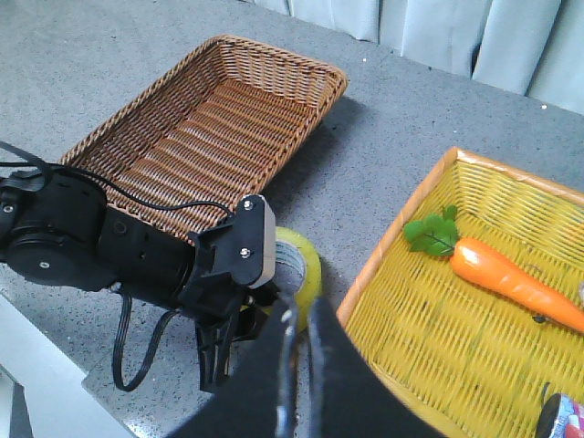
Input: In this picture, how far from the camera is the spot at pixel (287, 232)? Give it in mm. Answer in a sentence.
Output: Relative to the camera, the spot at pixel (287, 232) sits at a depth of 469 millimetres.
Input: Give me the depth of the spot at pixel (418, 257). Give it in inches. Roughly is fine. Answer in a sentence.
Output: The distance between the lens and the spot at pixel (418, 257) is 18 inches.
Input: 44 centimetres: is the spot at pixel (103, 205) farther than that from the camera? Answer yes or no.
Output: No.
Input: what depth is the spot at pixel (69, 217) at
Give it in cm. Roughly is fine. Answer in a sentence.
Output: Seen from the camera, the spot at pixel (69, 217) lies at a depth of 28 centimetres.
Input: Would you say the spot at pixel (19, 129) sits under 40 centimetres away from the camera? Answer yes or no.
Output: No.
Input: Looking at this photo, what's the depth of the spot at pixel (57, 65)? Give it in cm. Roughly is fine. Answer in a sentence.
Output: From where the picture was taken, the spot at pixel (57, 65) is about 78 centimetres away.
